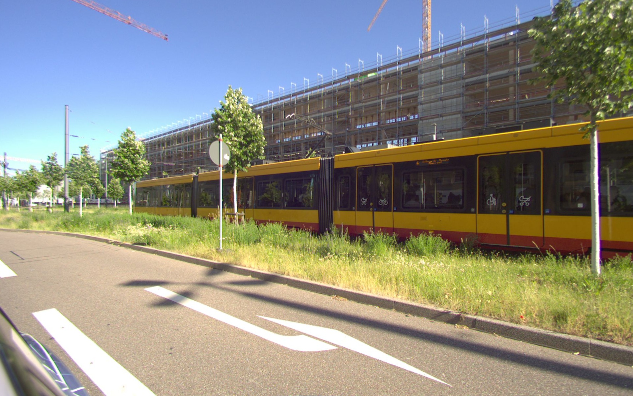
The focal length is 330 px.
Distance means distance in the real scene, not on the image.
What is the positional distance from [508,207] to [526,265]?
1496 millimetres

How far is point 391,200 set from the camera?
11.2 meters

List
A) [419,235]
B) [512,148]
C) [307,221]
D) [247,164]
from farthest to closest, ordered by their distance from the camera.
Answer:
1. [307,221]
2. [247,164]
3. [419,235]
4. [512,148]

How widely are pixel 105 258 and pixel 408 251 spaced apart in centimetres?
835

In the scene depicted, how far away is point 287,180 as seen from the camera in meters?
14.5

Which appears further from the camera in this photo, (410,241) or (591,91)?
(410,241)

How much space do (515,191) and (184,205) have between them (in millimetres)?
18905

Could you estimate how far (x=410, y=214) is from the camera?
1038 cm

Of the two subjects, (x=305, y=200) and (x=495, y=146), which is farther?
(x=305, y=200)

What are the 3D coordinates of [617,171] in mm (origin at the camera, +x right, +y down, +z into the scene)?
(6633, -529, 7142)

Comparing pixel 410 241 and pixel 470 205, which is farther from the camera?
pixel 410 241

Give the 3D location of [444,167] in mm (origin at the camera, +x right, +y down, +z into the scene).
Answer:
(3921, -830, 9692)

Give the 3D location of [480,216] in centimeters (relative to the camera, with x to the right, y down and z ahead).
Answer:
(458, 52, 893)

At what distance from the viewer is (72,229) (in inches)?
578

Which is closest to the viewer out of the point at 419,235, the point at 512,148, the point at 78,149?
the point at 512,148

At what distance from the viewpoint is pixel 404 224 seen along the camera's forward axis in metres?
10.6

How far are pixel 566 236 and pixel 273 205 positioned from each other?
35.5 ft

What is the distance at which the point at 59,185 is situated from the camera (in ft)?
104

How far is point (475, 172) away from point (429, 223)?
6.35 ft

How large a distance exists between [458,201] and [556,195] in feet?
8.14

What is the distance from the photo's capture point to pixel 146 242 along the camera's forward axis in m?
9.81

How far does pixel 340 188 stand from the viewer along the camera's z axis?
488 inches

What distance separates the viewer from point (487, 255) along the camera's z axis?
29.9 feet
